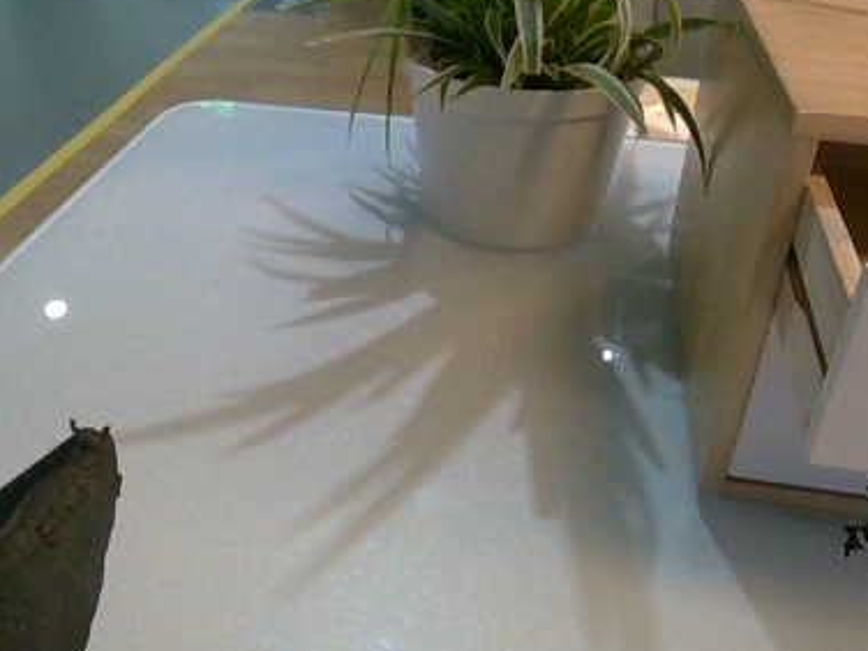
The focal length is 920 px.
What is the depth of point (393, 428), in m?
0.517
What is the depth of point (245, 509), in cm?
46.0
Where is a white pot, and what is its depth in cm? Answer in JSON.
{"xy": [513, 162], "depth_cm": 63.1}
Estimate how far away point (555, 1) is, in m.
0.577
